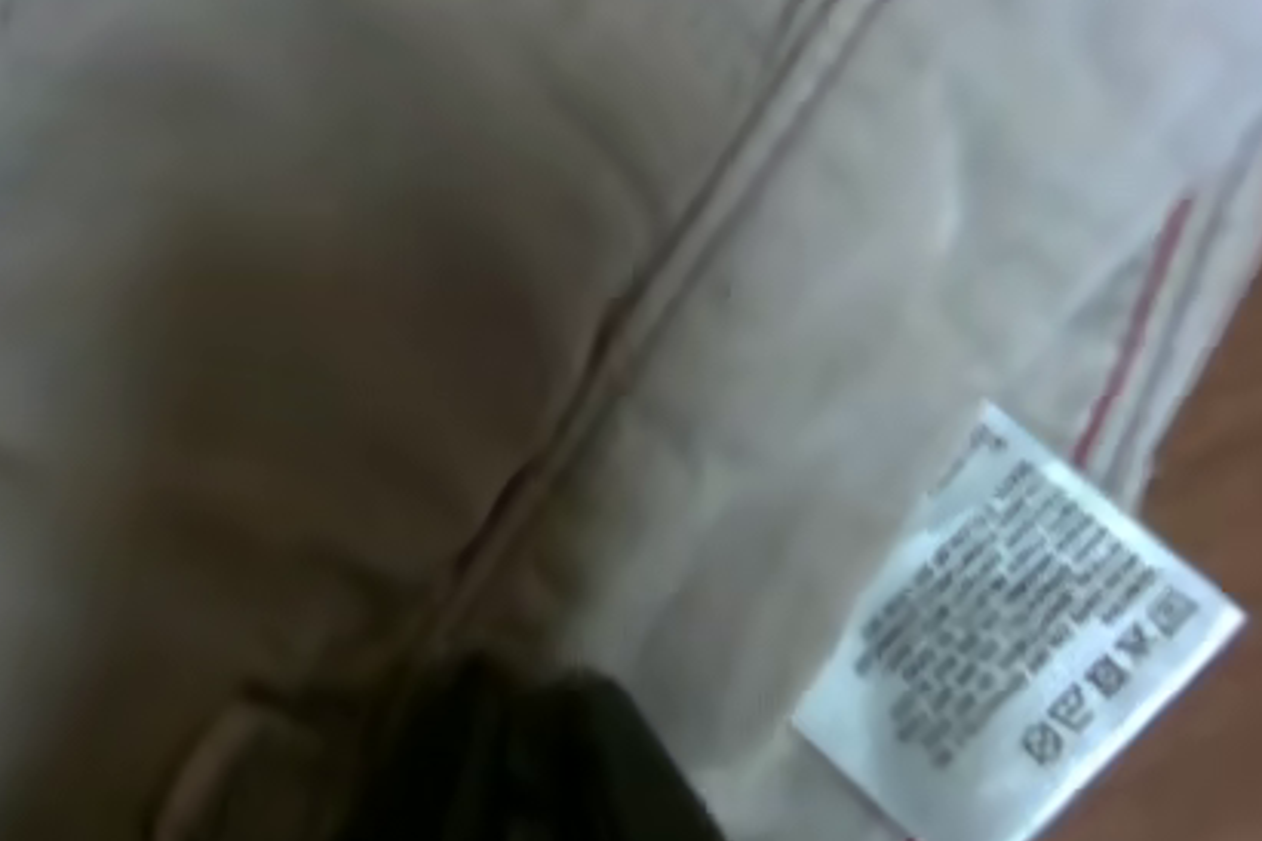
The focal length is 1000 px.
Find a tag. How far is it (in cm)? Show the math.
Position in the image: (1036, 630)
Opposite edges: (875, 802), (1119, 509)
Span in pixels = √((1119 − 875)² + (802 − 509)²) = 381 px
Real span ≈ 4.4 cm
Distance = focal length × real span ÷ span in pixels = 1000 × 4.4 ÷ 381 = 11.5 cm
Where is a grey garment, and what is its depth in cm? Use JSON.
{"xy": [428, 204], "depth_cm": 10.3}
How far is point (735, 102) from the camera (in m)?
0.105
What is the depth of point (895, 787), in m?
0.113
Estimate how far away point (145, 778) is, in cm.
10.0
